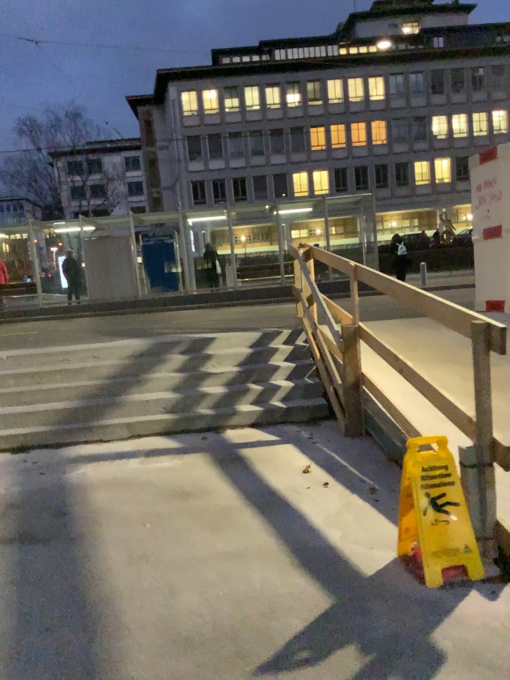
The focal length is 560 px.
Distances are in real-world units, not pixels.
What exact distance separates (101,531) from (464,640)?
2.15 m

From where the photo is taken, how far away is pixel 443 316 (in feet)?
9.63

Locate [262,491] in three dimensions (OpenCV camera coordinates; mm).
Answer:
(63, 1093, 3869)

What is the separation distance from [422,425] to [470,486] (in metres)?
1.42

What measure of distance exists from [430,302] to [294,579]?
1.63 m

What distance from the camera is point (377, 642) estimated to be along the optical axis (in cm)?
211

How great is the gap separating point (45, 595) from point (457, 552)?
194 centimetres

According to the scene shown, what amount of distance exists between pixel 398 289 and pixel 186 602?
2158 millimetres

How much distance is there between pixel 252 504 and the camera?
364 centimetres

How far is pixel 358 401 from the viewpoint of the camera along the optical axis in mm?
4883

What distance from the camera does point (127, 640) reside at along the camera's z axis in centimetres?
229

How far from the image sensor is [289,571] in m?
2.73

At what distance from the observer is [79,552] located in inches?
124

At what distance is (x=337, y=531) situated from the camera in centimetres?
313

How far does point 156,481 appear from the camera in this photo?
427cm

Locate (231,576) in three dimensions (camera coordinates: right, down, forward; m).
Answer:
(-0.11, 1.18, 2.73)

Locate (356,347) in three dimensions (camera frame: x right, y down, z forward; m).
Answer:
(0.88, 0.13, 4.86)
